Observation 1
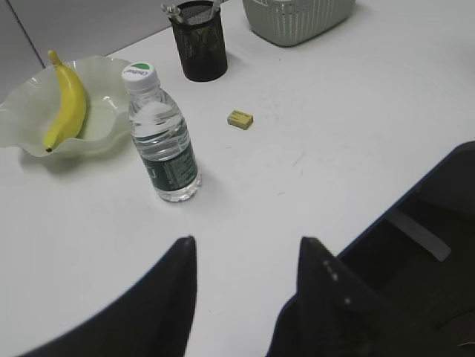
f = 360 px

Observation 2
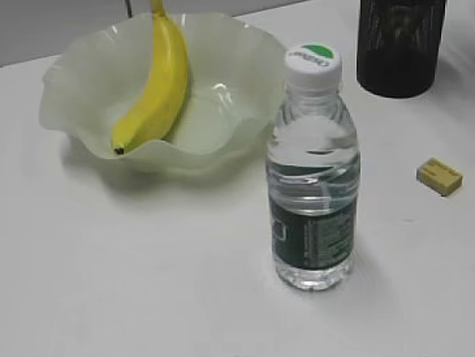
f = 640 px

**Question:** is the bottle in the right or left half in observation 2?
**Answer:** right

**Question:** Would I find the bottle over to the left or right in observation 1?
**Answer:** left

